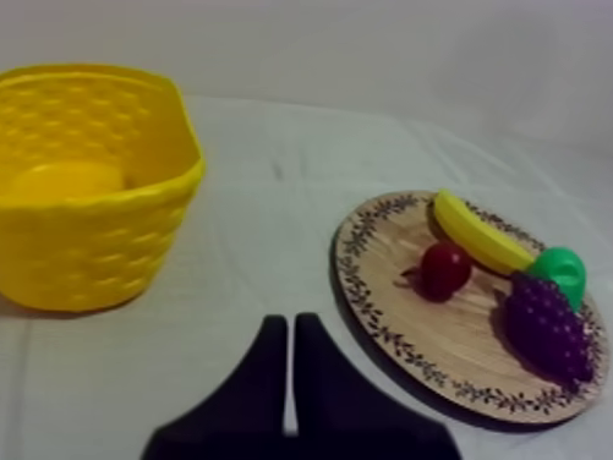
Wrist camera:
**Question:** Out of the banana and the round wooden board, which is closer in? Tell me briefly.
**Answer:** The round wooden board is closer to the camera.

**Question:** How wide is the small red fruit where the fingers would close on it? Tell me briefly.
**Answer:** Probably around 5.3 cm.

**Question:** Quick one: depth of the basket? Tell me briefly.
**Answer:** About 46.2 cm from the camera.

